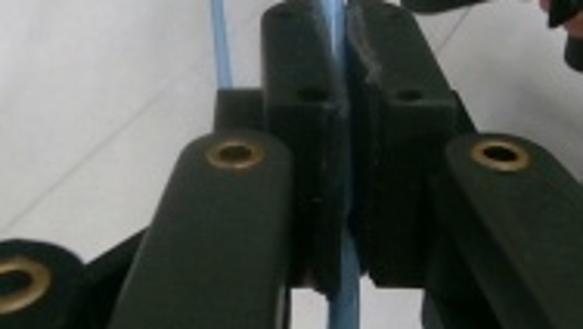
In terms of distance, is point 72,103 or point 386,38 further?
point 72,103

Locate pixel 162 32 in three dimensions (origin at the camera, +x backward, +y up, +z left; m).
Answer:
(-0.341, 0.068, 0.066)

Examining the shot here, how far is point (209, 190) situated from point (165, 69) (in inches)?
10.41

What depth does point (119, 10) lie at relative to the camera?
33.9cm

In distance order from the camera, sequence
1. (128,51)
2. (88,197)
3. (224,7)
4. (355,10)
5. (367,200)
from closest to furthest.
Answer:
(367,200)
(355,10)
(88,197)
(128,51)
(224,7)

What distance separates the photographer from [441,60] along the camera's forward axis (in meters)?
0.393

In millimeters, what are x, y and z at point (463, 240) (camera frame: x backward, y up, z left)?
(-76, -8, -19)

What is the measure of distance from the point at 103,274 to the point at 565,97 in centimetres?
39.1

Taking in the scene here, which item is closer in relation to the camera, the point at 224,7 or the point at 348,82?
the point at 348,82

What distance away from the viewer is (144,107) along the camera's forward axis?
0.313 meters

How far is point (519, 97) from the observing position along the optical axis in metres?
0.398

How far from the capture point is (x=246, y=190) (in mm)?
74

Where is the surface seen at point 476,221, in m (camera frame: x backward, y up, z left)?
(-0.072, -0.006, -0.020)

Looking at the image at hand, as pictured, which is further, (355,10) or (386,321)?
(386,321)

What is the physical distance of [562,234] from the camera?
68 mm

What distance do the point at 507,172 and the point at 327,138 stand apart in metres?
0.023

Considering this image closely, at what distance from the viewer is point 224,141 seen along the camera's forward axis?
0.084 meters

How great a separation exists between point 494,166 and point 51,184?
234 mm

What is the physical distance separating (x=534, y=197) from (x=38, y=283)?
0.052 m

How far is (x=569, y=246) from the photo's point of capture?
0.217 ft

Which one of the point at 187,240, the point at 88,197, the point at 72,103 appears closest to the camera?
the point at 187,240

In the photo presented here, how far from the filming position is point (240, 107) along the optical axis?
9.8 centimetres
